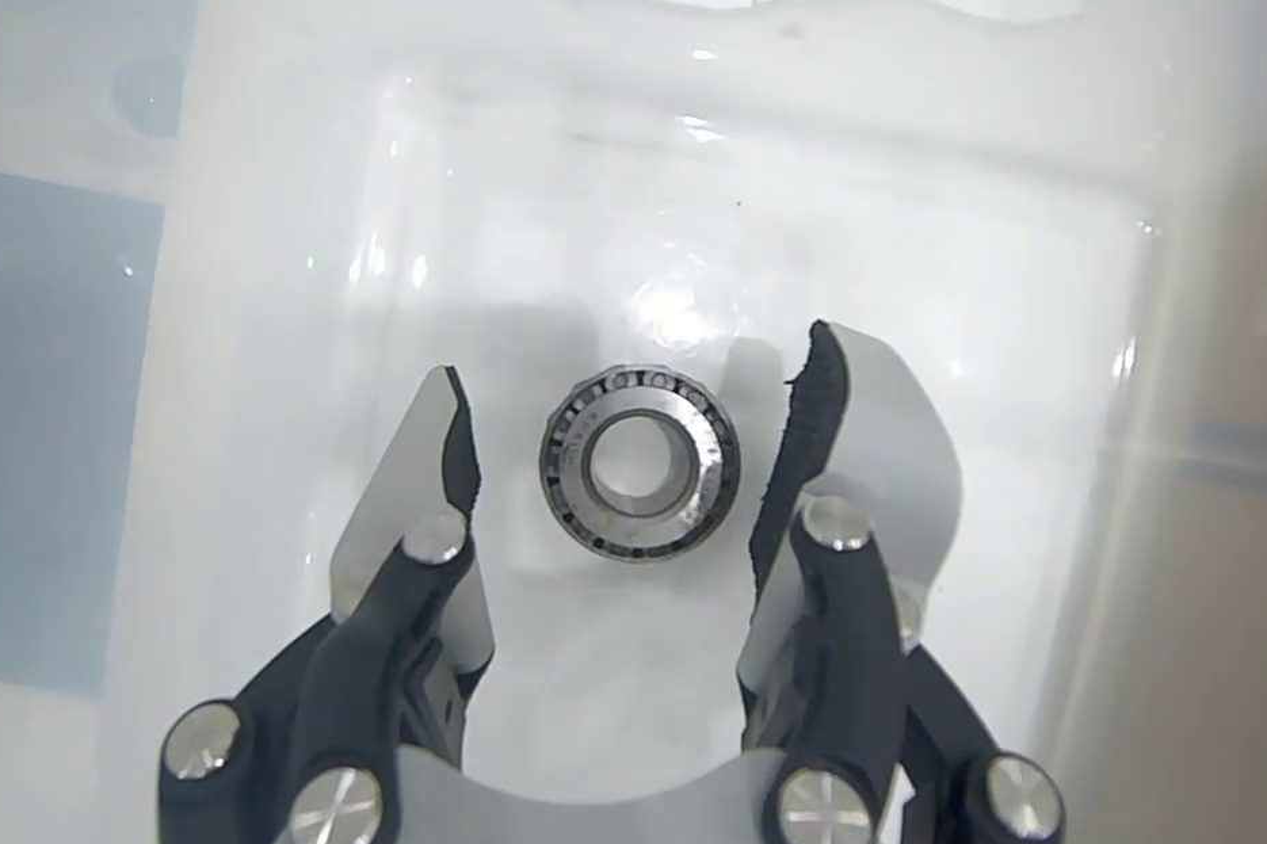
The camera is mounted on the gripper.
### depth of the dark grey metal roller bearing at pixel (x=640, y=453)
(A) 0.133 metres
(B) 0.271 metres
(A) 0.133 metres

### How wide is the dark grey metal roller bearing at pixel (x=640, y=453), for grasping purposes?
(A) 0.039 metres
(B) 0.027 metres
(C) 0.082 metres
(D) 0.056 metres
(A) 0.039 metres

